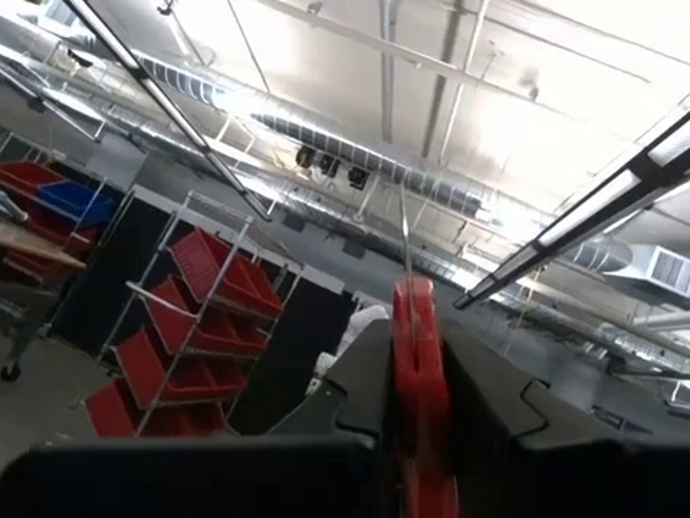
(1) Where along the depth axis is the point at (348, 130), counting from the camera? [feet] Round it. Tell me briefly.
Solution: About 10 ft.
(2) Does the point at (315, 405) fall at a range of less than 0.5 ft from the camera?
Solution: Yes
(3) Depth of the point at (318, 102) from the viewer? [feet] Round it. Tell me briefly.
Solution: It's roughly 10 ft from the lens.
(4) Tell me how far into the scene the point at (600, 259) sits, measured from the camera. [feet] Round it. Tell me briefly.
Solution: That's 9 ft.
(5) I need the actual distance from the point at (315, 405) to the point at (348, 130), not the on-screen one. [feet] Round it. Tell me briefly.
Solution: It's about 10 ft.
(6) Is the point at (227, 75) or is the point at (358, 359) the farther one from the camera? Tell me briefly.
Solution: Looks like the point at (227, 75).
